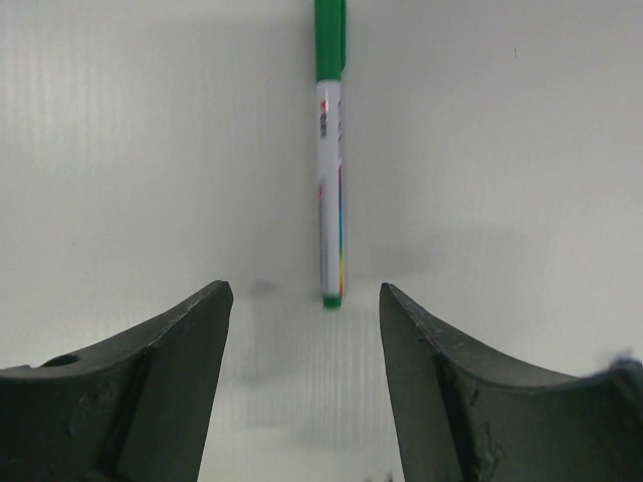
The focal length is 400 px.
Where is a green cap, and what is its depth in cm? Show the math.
Location: (336, 39)
Edge pixels: (315, 40), (346, 40)
Apparent size = 346 − 315 = 31 px
True size ≈ 1.3 cm
Depth = focal length × true size / apparent size = 400 × 1.3 / 31 = 16.8 cm
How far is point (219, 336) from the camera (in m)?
0.137
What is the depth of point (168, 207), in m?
0.165
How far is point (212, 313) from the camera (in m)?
0.127
